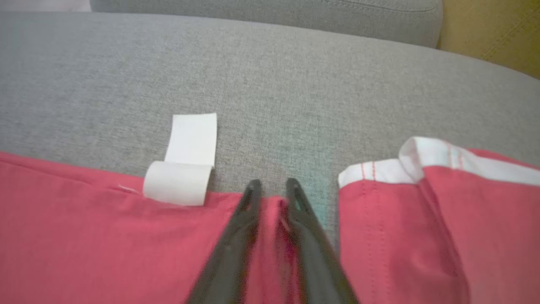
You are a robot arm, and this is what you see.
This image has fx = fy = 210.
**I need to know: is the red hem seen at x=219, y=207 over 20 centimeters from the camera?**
no

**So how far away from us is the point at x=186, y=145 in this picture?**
11.2 centimeters

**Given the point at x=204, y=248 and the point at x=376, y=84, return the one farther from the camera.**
the point at x=376, y=84

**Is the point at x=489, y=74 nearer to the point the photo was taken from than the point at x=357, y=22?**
yes

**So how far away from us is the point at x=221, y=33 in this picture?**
17.1 centimeters

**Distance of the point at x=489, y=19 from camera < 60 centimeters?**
yes

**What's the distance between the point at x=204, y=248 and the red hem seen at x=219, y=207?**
1.9 centimeters

